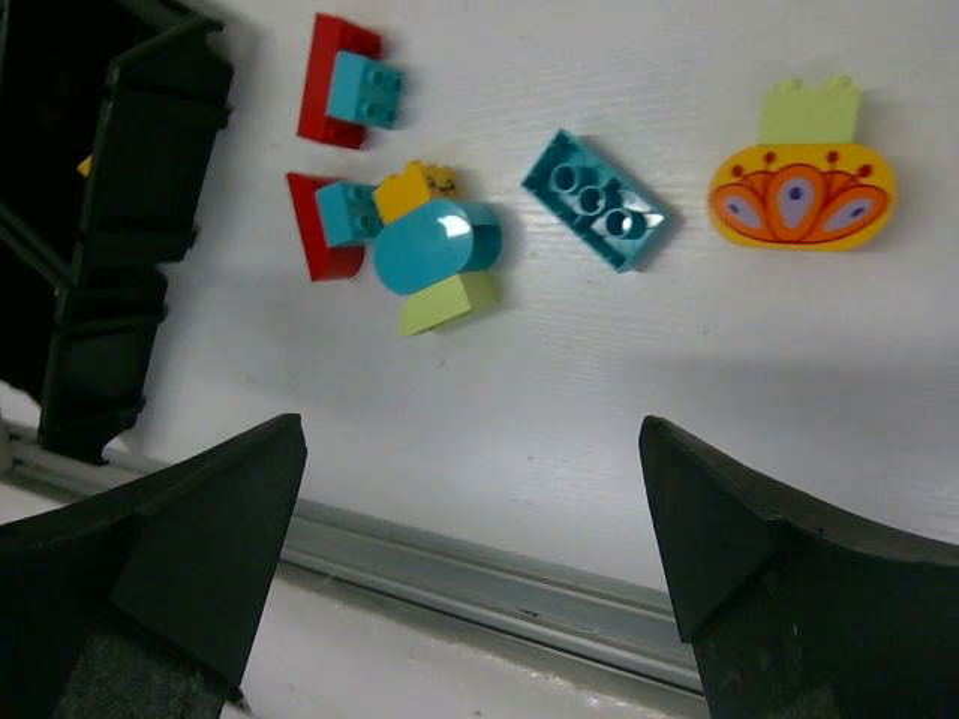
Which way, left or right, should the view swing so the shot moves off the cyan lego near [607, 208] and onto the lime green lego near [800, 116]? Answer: right
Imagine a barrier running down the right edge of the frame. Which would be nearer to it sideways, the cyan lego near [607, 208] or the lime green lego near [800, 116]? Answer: the lime green lego
